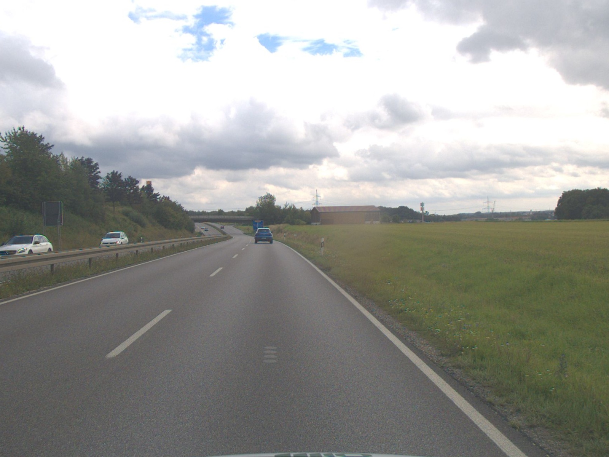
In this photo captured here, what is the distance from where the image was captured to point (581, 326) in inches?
411

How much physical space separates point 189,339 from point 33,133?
241 ft

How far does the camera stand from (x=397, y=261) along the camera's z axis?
89.1 feet

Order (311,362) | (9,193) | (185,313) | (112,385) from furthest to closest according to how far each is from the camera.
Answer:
(9,193)
(185,313)
(311,362)
(112,385)

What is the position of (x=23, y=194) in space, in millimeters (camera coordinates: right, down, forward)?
(-28223, -3288, 61183)

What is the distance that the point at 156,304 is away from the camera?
1196 cm

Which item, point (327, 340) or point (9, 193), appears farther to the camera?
point (9, 193)

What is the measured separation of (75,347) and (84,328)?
4.77ft

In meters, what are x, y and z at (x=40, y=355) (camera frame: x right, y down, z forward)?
(-3.16, 1.45, 7.30)

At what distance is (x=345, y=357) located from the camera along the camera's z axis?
7301 mm

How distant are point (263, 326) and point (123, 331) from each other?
2084 millimetres

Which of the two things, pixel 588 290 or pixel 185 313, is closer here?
pixel 185 313

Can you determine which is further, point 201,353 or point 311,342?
point 311,342

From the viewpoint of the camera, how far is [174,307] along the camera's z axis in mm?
11680

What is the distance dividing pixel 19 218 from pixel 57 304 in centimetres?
5050

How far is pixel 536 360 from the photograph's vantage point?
7.02m

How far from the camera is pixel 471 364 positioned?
7.02 metres

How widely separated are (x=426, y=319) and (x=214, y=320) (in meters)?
3.48

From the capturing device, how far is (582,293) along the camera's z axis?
12.5 metres

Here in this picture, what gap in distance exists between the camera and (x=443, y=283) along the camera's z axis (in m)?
18.5

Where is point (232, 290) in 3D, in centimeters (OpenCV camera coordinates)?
(-172, 142, 1474)

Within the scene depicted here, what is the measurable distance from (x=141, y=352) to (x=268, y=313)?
3.57 meters

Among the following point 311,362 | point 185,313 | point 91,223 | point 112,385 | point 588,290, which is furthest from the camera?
point 91,223
